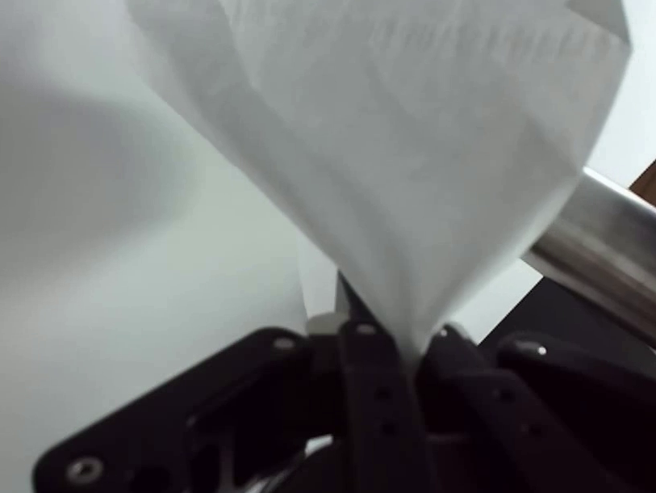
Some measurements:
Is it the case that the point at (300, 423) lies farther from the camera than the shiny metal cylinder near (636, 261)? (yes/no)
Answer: no
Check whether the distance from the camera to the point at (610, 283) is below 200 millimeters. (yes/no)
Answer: no
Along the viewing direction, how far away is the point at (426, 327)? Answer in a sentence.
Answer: The camera sees the point at (426, 327) at a depth of 132 millimeters.
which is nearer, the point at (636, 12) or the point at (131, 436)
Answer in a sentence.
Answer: For the point at (636, 12) versus the point at (131, 436), closer to the camera is the point at (131, 436).
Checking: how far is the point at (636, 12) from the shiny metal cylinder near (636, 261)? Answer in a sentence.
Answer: The estimated distance from the shiny metal cylinder near (636, 261) to the point at (636, 12) is 221 millimeters.
